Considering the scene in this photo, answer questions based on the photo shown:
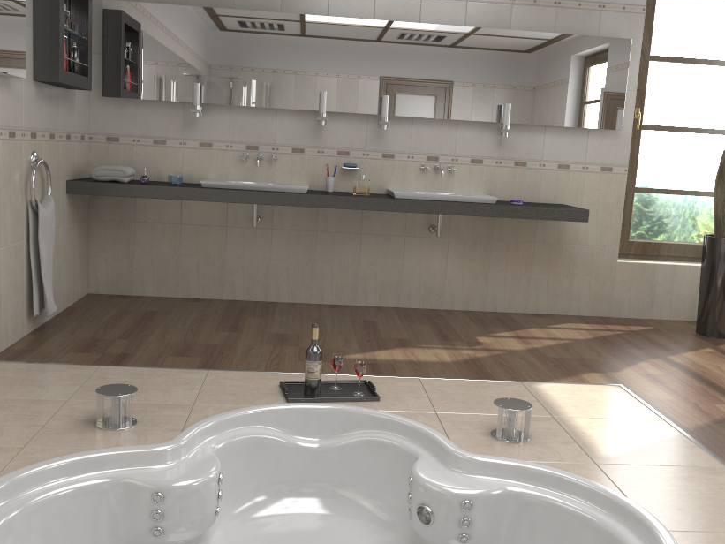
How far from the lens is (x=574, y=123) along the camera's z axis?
17.2 feet

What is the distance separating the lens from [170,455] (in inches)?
106

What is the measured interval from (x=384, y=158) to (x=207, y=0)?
153 cm

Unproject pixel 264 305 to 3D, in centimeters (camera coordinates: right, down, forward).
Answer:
(-66, 22, 525)

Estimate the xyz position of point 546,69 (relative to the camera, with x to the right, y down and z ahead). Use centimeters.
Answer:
(121, -134, 518)

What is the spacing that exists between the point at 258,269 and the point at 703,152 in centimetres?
328

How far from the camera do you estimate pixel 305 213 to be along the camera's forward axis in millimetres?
5295

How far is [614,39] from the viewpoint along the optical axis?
204 inches

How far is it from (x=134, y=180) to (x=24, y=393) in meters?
2.19

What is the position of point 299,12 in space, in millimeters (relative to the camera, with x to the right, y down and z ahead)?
(-407, -1683, 5088)

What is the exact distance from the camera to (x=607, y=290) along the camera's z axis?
5.53m

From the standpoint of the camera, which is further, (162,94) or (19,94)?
(162,94)

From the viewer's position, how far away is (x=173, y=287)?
531 cm

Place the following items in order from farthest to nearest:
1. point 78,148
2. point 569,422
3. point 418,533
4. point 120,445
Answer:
point 78,148
point 569,422
point 418,533
point 120,445

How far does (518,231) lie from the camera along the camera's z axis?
17.8 ft

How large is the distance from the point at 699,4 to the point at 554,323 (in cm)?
246

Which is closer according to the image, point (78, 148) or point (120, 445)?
point (120, 445)

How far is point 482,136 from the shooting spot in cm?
530

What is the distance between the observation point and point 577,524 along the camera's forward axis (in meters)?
2.56

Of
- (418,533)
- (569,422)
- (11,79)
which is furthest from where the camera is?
(11,79)

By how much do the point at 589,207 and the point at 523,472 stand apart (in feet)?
10.2

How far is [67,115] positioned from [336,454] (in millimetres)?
2757
